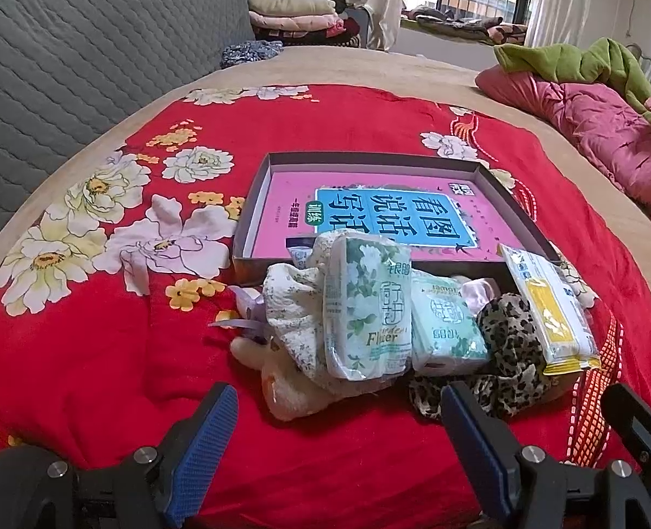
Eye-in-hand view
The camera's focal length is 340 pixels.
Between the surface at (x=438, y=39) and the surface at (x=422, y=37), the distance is 13.8 centimetres.
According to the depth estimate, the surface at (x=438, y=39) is 228.1 centimetres from the camera.
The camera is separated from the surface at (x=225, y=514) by 15.4 centimetres.
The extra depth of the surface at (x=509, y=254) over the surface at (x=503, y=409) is 5.5 centimetres.
